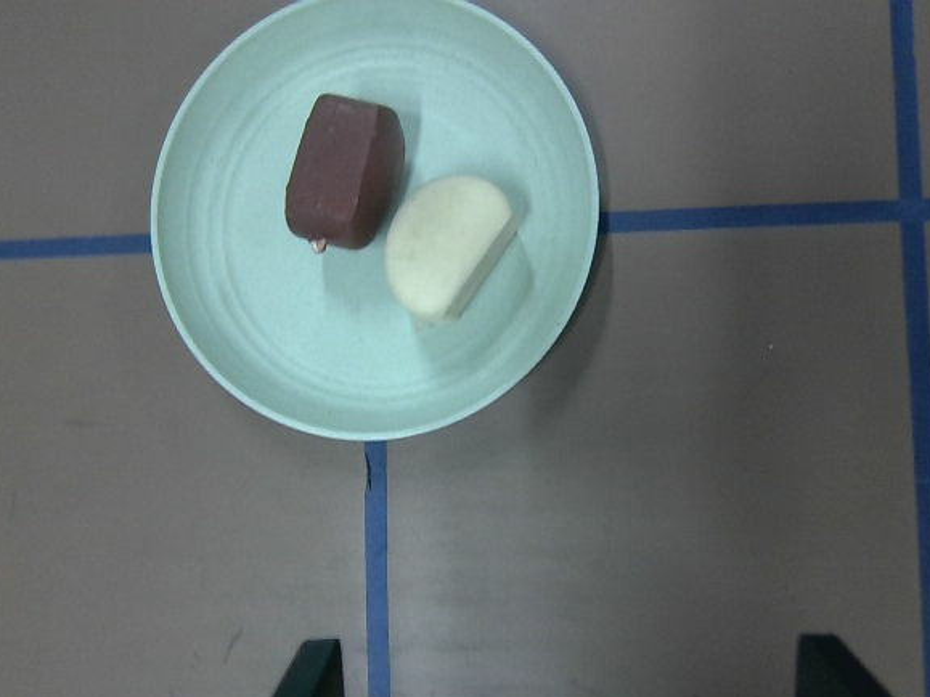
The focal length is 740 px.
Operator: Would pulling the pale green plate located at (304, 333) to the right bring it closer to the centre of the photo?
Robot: Yes.
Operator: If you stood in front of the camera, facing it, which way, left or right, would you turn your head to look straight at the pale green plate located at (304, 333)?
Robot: Right.
